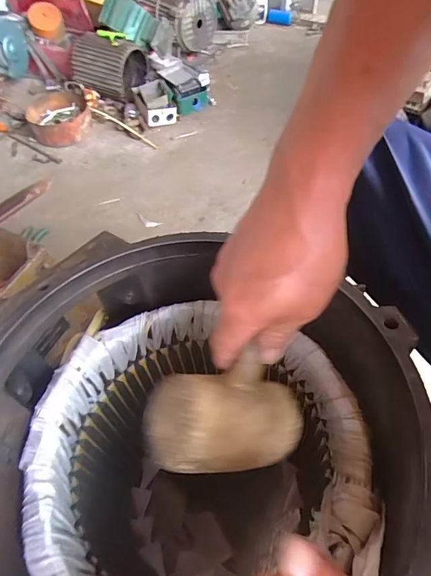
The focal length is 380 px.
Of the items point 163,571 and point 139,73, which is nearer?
point 163,571

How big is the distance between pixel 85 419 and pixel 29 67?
5.051ft

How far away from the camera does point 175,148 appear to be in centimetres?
124.4

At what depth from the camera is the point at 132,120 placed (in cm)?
130.5

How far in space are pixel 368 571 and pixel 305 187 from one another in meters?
0.220

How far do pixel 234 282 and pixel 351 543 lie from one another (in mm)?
204

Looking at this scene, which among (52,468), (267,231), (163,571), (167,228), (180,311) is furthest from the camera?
(167,228)

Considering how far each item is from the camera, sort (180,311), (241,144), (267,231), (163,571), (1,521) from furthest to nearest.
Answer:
1. (241,144)
2. (163,571)
3. (180,311)
4. (1,521)
5. (267,231)

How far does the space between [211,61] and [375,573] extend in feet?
5.863

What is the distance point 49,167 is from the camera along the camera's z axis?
3.889ft

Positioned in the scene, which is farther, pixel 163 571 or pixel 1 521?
pixel 163 571

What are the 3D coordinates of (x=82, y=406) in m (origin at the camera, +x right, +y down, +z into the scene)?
(-0.137, 0.122, 0.392)

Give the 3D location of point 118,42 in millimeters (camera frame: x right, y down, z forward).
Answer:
(-327, -824, 1278)

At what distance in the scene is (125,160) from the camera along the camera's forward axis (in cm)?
120.0

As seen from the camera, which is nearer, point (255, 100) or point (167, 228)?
point (167, 228)

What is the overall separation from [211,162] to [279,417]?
1038mm

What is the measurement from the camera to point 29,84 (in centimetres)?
145.7

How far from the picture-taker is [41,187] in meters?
0.740

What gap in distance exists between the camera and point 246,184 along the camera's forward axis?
1.130 metres

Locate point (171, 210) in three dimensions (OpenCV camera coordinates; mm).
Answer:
(-124, -219, 1071)

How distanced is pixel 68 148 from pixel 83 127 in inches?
3.72

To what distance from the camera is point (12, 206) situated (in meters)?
0.752

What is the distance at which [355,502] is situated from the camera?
290 mm
